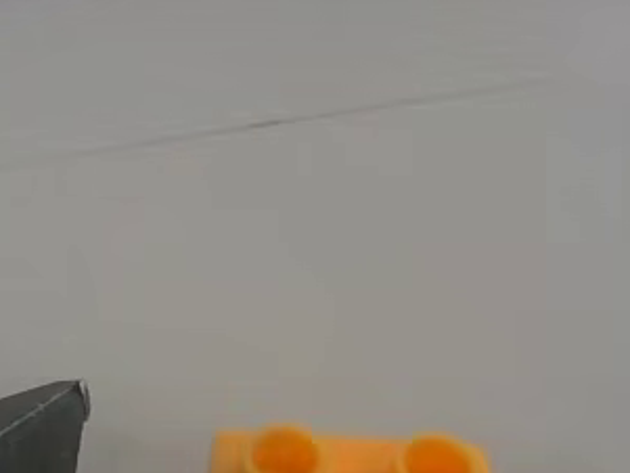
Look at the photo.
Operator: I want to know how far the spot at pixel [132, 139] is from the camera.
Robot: Close to 0.200 m.
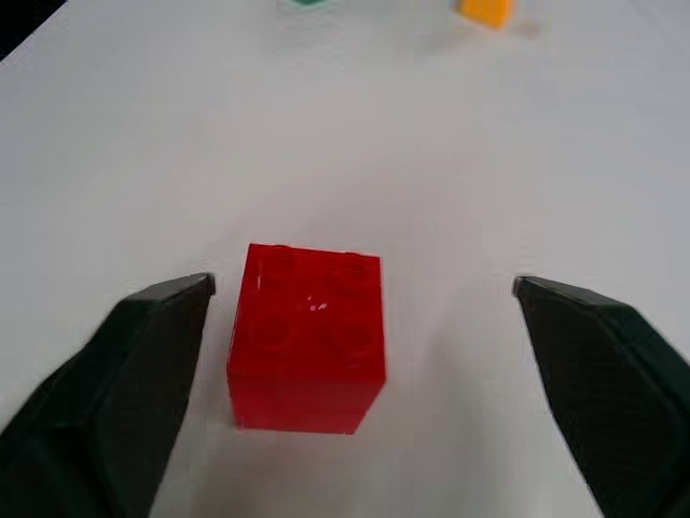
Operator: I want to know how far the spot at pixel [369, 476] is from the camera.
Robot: Close to 0.110 m.
